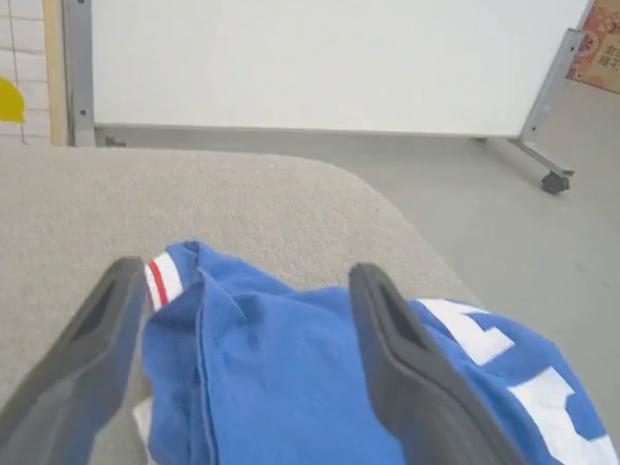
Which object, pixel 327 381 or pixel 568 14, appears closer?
pixel 327 381

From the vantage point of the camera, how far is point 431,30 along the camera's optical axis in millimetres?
1120

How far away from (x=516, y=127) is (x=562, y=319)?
1.919 ft

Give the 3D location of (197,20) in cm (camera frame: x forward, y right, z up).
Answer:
(93.4, -20.7, 39.4)

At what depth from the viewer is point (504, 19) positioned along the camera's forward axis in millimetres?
1162

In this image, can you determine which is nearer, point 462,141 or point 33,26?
point 33,26

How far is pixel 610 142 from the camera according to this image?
5.558ft

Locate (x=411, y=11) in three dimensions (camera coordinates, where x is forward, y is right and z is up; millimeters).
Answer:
(1078, 202, 447)

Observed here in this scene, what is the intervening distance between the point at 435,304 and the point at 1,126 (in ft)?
2.435

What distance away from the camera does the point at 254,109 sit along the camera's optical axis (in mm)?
1083

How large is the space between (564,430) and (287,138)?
3.315ft

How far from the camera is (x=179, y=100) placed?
39.88 inches

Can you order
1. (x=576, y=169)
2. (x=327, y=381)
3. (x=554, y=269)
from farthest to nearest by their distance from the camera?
(x=576, y=169) → (x=554, y=269) → (x=327, y=381)

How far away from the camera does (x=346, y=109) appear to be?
1.161 m

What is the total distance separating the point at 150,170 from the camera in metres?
0.382

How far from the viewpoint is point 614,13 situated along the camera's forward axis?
202.8 centimetres

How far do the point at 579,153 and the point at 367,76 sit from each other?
0.766 metres
